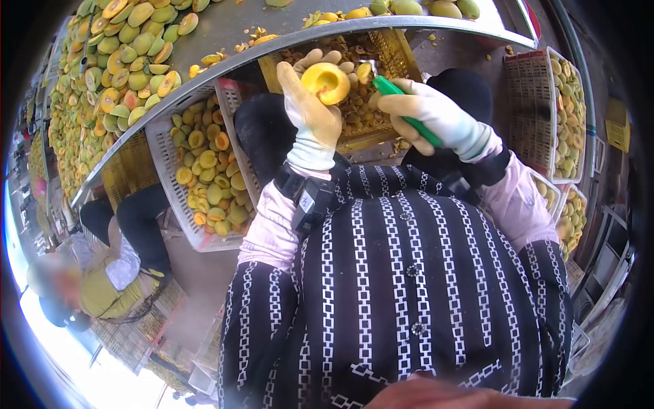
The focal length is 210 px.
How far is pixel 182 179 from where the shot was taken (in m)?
0.617

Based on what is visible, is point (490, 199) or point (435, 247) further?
point (490, 199)

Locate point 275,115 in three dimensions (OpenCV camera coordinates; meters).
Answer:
(-0.082, -0.149, 0.319)

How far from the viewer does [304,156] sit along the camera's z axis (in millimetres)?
249

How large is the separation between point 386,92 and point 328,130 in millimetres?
86

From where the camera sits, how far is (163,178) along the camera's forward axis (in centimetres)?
57.6

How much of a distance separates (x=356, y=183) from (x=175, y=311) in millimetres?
1735

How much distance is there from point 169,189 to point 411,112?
755mm

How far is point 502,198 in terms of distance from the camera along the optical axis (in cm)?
19.2

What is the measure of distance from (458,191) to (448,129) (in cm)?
9.9

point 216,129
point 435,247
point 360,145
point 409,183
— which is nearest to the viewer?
point 435,247

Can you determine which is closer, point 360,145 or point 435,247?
point 435,247

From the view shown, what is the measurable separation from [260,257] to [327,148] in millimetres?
163

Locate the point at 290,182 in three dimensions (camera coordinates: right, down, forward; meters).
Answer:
(-0.042, -0.027, 0.254)

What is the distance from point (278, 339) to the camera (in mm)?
154

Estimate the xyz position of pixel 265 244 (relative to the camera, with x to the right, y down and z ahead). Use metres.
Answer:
(-0.076, 0.050, 0.258)

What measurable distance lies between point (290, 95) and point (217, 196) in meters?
0.506

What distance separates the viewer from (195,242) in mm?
675

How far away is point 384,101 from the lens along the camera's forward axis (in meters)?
0.202

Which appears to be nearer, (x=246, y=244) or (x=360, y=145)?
(x=246, y=244)

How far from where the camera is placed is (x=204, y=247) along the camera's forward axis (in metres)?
0.656

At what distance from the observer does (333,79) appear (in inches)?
9.43

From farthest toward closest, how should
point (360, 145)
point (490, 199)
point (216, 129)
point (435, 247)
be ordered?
1. point (216, 129)
2. point (360, 145)
3. point (490, 199)
4. point (435, 247)
